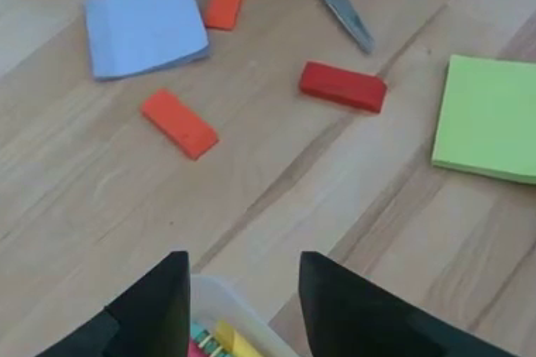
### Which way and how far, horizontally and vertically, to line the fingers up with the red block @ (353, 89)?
right 76 millimeters; up 22 millimeters

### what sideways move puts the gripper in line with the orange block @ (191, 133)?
left 19 millimeters

